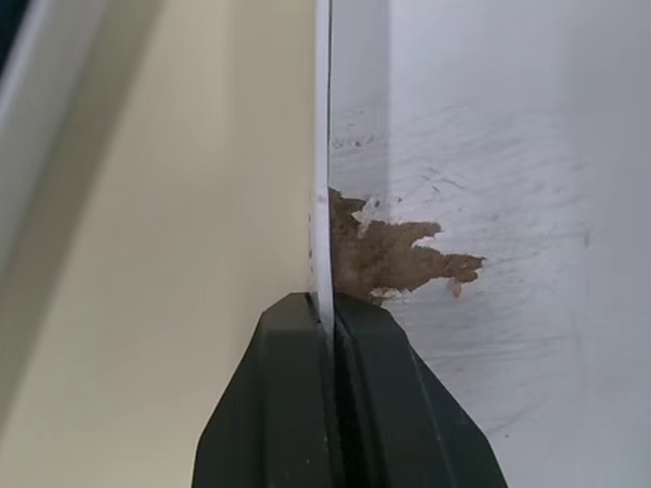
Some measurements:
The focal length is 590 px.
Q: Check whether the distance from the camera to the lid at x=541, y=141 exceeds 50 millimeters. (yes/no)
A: Yes.
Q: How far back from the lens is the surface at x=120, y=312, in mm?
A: It's roughly 114 millimeters from the lens.
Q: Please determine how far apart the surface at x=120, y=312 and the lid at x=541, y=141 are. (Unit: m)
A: Around 0.087 meters, point to point.
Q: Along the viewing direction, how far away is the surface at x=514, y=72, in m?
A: 0.117 meters or so.
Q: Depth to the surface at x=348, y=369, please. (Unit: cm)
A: 7.2 centimeters.
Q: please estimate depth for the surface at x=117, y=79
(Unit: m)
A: The depth is 0.118 meters.
